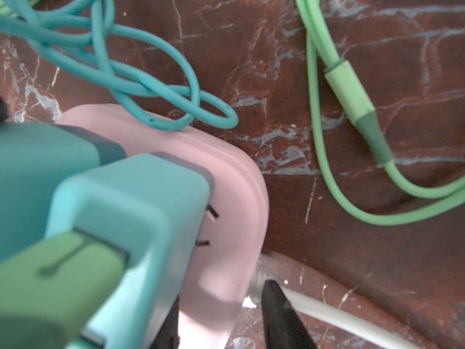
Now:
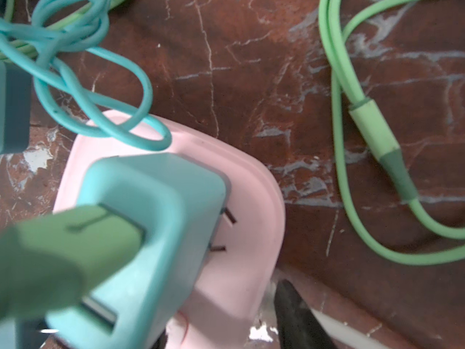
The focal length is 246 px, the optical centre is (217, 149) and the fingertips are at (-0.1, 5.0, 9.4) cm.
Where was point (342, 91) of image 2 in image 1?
[317, 54]
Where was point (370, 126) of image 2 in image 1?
[345, 89]
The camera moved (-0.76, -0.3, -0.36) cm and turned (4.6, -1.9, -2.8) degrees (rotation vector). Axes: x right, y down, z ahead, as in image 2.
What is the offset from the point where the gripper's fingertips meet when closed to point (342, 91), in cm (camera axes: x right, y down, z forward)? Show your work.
Match in image 1: (317, 54)
Lens distortion: small
With the camera's turn undone = (317, 54) rotated by (-4.6, 1.9, 2.8) degrees = (328, 80)
Disparity in x = 328 - 342 = -14 px
Pixels from centre = 328 - 217 = 111 px
Depth = (focal length * move right - pixels from centre * move ahead) / disparity = (246 * (-0.76) - 111 * (-0.36)) / (-14) = (-186.96 - (-39.96)) / (-14) = -147 / (-14) = 10.5 cm
Right of the camera = (x - centre x) * depth / focal length = (342 - 217) * 10.5 / 246 = 5.3 cm
Down from the camera = (y - centre y) * depth / focal length = (91 - 149) * 10.5 / 246 = -2.5 cm
From the fingertips = (right, down, depth) - fingertips = (5.3, -2.5, 10.5) - (-0.1, 5.0, 9.4) = (5.4, -7.5, 1.1) cm
Between the fingers? no
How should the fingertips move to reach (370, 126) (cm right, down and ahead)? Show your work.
Match in image 1: (345, 89)
Lens distortion: small
With the camera's turn undone = (345, 89) rotated by (-4.6, 1.9, 2.8) degrees = (356, 115)
Disparity in x = 356 - 370 = -14 px
Pixels from centre = 356 - 217 = 139 px
Depth = (focal length * move right - pixels from centre * move ahead) / disparity = (246 * (-0.76) - 139 * (-0.36)) / (-14) = (-186.96 - (-50.04)) / (-14) = -136.92 / (-14) = 9.8 cm
Right of the camera = (x - centre x) * depth / focal length = (370 - 217) * 9.8 / 246 = 6.1 cm
Down from the camera = (y - centre y) * depth / focal length = (126 - 149) * 9.8 / 246 = -0.9 cm
From the fingertips = (right, down, depth) - fingertips = (6.1, -0.9, 9.8) - (-0.1, 5.0, 9.4) = (6.2, -5.9, 0.4) cm
Between the fingers? no
